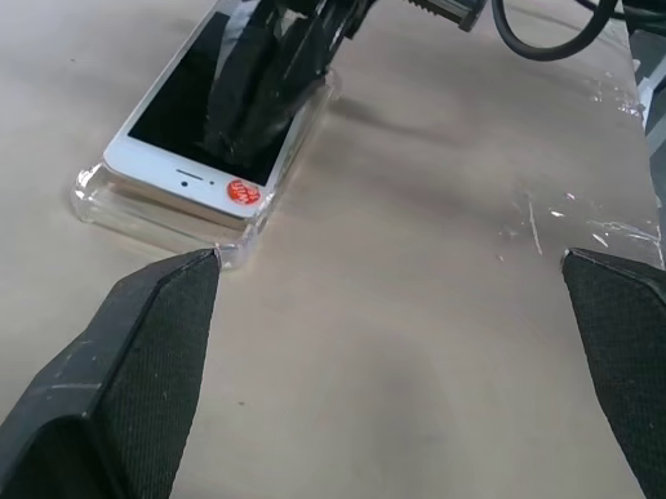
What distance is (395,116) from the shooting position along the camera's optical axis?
227 mm

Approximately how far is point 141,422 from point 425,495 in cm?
8.4

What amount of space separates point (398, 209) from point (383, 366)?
0.218 ft

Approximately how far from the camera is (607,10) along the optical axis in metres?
0.186

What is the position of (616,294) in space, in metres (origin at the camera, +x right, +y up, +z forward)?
(0.046, -0.007, 0.082)

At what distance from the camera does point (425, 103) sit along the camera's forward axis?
0.785 ft

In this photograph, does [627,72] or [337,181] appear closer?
[337,181]

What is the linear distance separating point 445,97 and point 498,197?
69 millimetres

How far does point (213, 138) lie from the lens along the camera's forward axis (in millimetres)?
175

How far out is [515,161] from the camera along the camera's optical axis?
22.4 cm

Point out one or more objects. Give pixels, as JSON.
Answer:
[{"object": "clear plastic phone case", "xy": [107, 204]}]

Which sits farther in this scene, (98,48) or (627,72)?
(627,72)

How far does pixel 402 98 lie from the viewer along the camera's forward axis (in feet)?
0.780

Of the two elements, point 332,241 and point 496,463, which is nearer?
point 496,463

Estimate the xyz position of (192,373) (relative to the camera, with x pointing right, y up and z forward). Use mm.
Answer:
(-24, -21, 88)

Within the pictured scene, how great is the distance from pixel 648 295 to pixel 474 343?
0.282ft

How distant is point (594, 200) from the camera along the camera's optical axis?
217 mm

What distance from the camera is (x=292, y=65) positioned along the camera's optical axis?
162mm
